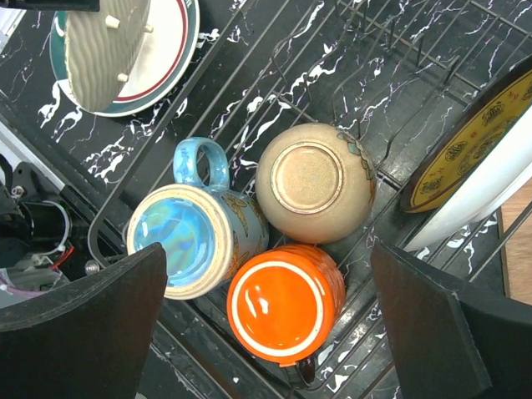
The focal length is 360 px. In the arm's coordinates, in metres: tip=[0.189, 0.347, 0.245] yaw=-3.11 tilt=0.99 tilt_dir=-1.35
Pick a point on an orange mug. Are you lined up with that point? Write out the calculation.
Orange mug: pixel (287, 286)
Where the gripper would land if lowered straight down: (323, 242)
Offset right in the picture ~ -0.020 m
Offset up in the picture ~ -0.032 m
Picture right, in the arm's axes = (cos(yaw), sin(yaw)) = (cos(-3.11), sin(-3.11)) = (-1.000, -0.032)
Picture up, in the arm's axes = (-sin(yaw), cos(yaw)) = (0.032, -1.000)
Move = offset right * picture right + offset up * picture up = -0.020 * (-1.000, -0.032) + (-0.032) * (0.032, -1.000) = (0.019, 0.033) m
Goal = tip + move = (0.189, 0.347) + (0.019, 0.033) = (0.208, 0.380) m
Distance to move = sqrt(0.019**2 + 0.033**2) = 0.038 m
Lined up (within 0.02 m)? 0.038 >= 0.02, so no
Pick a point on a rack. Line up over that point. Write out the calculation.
Rack: pixel (395, 110)
Where the gripper would land if lowered straight down: (323, 242)
Offset right in the picture ~ 0.067 m
Offset up in the picture ~ 0.128 m
Picture right, in the arm's axes = (cos(yaw), sin(yaw)) = (cos(-3.11), sin(-3.11)) = (-1.000, -0.032)
Picture up, in the arm's axes = (-sin(yaw), cos(yaw)) = (0.032, -1.000)
Move = offset right * picture right + offset up * picture up = 0.067 * (-1.000, -0.032) + 0.128 * (0.032, -1.000) = (-0.063, -0.130) m
Goal = tip + move = (0.189, 0.347) + (-0.063, -0.130) = (0.126, 0.217) m
Distance to move = sqrt((-0.063)**2 + (-0.130)**2) = 0.144 m
Lined up before the move (within 0.02 m)? 0.144 >= 0.02, so no
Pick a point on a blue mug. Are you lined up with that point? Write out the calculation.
Blue mug: pixel (204, 219)
Where the gripper would land if lowered straight down: (323, 242)
Offset right in the picture ~ -0.072 m
Offset up in the picture ~ 0.017 m
Picture right, in the arm's axes = (cos(yaw), sin(yaw)) = (cos(-3.11), sin(-3.11)) = (-1.000, -0.032)
Picture up, in the arm's axes = (-sin(yaw), cos(yaw)) = (0.032, -1.000)
Move = offset right * picture right + offset up * picture up = -0.072 * (-1.000, -0.032) + 0.017 * (0.032, -1.000) = (0.073, -0.015) m
Goal = tip + move = (0.189, 0.347) + (0.073, -0.015) = (0.262, 0.332) m
Distance to move = sqrt(0.073**2 + (-0.015)**2) = 0.075 m
Lined up (within 0.02 m)? 0.075 >= 0.02, so no
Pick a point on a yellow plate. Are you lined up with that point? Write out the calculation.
Yellow plate: pixel (496, 110)
Where the gripper would land if lowered straight down: (323, 242)
Offset right in the picture ~ 0.145 m
Offset up in the picture ~ 0.107 m
Picture right, in the arm's axes = (cos(yaw), sin(yaw)) = (cos(-3.11), sin(-3.11)) = (-1.000, -0.032)
Picture up, in the arm's axes = (-sin(yaw), cos(yaw)) = (0.032, -1.000)
Move = offset right * picture right + offset up * picture up = 0.145 * (-1.000, -0.032) + 0.107 * (0.032, -1.000) = (-0.142, -0.112) m
Goal = tip + move = (0.189, 0.347) + (-0.142, -0.112) = (0.047, 0.235) m
Distance to move = sqrt((-0.142)**2 + (-0.112)**2) = 0.181 m
Lined up (within 0.02 m)? 0.181 >= 0.02, so no
